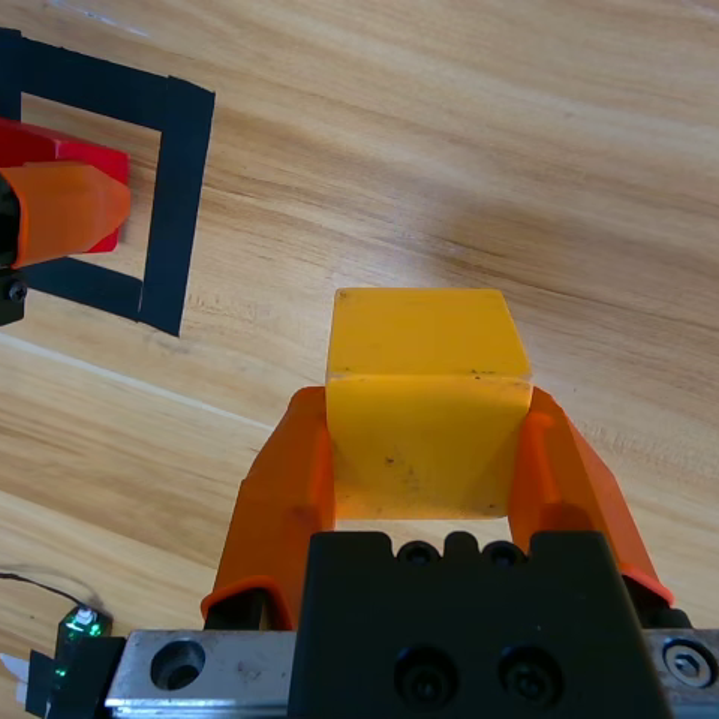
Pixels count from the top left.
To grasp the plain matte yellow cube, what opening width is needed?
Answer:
4.1 cm
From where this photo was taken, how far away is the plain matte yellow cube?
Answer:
11.9 cm
